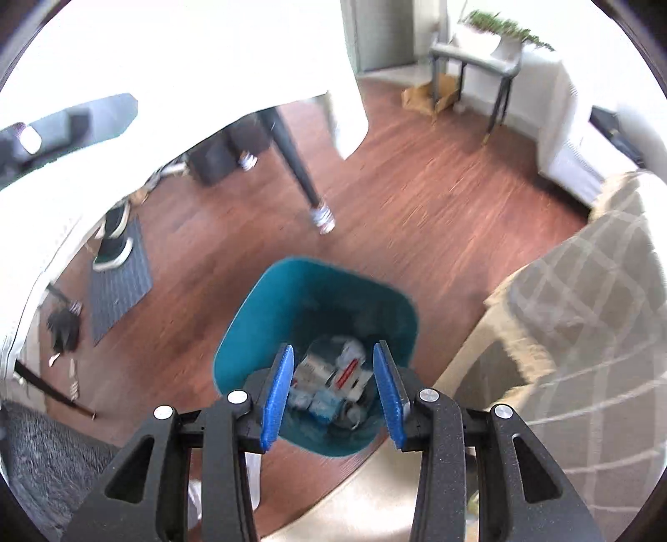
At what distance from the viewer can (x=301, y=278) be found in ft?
1.274

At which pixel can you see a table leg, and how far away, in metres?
(296, 159), 0.534 metres

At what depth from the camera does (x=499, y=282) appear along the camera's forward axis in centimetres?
60.0

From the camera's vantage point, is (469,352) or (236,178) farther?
(236,178)

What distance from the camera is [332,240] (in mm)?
730

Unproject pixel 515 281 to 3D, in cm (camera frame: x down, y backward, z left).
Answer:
(0.0, -22.6, -19.7)

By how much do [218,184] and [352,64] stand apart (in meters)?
1.637

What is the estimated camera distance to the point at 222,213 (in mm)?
858

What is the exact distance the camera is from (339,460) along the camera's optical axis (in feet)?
1.450

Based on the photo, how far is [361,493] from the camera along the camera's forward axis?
396mm

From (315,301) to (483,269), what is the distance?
0.487 m

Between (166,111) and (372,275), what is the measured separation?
574 mm

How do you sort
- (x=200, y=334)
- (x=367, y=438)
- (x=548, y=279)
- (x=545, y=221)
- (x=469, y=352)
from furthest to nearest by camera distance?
(x=545, y=221) → (x=200, y=334) → (x=469, y=352) → (x=367, y=438) → (x=548, y=279)

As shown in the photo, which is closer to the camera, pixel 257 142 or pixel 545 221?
pixel 545 221

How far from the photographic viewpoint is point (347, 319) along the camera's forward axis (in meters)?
0.469

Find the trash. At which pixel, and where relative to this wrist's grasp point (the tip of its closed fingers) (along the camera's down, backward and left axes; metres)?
(334,375), offset (0.162, -0.385, -0.002)

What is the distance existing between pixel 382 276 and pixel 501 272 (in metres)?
0.353

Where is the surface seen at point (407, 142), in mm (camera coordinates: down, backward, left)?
(-604, -968, -325)

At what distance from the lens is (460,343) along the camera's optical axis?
53.9 cm
